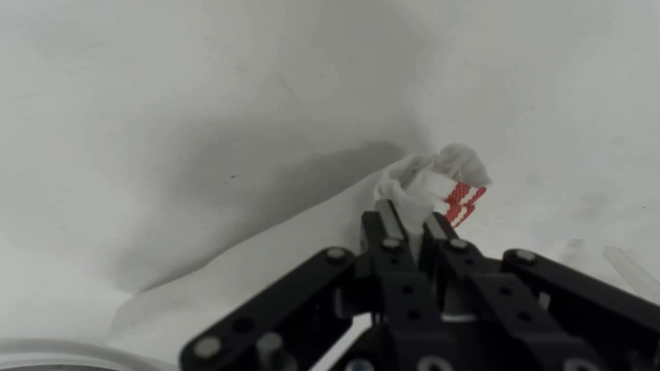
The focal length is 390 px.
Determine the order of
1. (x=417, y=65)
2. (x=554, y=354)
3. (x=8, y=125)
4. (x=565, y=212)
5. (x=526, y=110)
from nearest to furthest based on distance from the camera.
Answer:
(x=554, y=354) < (x=8, y=125) < (x=417, y=65) < (x=526, y=110) < (x=565, y=212)

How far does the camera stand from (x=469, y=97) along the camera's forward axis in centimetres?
25.9

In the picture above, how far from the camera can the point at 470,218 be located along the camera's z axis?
31.8 cm

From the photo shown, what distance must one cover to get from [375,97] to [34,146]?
18.8 cm

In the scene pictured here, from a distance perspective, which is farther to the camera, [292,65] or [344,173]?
[344,173]

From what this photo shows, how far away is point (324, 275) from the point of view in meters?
0.110

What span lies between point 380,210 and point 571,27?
201mm

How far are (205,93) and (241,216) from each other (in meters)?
0.085

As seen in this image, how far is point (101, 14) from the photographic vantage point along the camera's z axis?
0.179 metres

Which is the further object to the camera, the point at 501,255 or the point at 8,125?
the point at 501,255

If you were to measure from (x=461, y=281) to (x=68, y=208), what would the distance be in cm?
21.7

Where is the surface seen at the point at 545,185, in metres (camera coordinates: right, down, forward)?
(0.180, 0.000, 0.324)

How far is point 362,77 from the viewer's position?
0.231 meters

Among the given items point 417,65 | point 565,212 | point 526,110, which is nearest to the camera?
point 417,65

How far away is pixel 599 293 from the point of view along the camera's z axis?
0.105m

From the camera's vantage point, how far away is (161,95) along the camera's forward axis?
0.204 meters

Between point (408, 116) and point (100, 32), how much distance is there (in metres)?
0.176

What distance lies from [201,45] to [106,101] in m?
0.057

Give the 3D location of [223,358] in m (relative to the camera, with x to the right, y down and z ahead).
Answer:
(-0.022, 0.036, 0.082)

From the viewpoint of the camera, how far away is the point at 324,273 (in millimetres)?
111

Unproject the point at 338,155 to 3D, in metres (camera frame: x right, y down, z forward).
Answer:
(0.005, -0.020, 0.254)

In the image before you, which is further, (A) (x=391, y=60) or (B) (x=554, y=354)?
(A) (x=391, y=60)

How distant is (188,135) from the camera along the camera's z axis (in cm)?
21.9
